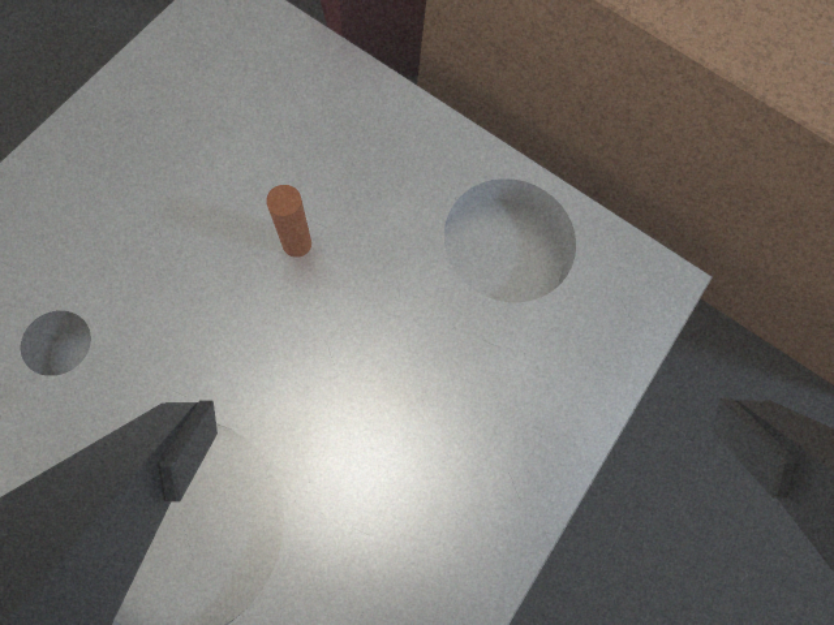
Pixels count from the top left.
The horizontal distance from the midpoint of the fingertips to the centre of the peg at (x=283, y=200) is 60 mm.
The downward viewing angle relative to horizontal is 73 degrees.
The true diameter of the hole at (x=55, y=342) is 16 mm.
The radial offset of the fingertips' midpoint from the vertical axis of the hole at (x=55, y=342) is 93 mm.
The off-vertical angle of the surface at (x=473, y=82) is 0 degrees.
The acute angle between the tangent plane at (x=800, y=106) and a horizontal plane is 0 degrees.
